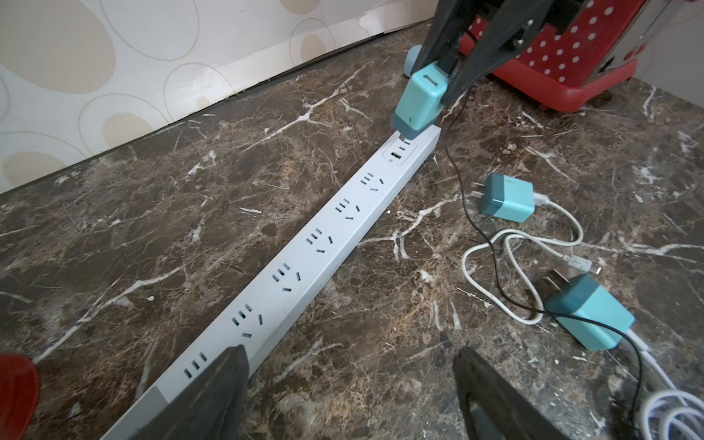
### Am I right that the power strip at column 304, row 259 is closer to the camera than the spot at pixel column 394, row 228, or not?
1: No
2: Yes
2

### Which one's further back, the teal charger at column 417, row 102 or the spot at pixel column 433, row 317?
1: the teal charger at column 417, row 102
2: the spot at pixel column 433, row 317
2

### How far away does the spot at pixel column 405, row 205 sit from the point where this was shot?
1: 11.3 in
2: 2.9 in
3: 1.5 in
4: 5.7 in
1

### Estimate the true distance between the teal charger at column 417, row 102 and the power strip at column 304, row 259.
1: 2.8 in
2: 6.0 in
2

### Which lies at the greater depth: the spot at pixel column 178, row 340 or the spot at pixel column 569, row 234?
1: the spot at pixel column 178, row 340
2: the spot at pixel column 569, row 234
2

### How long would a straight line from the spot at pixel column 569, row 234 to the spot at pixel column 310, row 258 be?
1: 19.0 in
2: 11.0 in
2

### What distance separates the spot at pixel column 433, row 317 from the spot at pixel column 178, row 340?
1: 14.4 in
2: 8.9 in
2

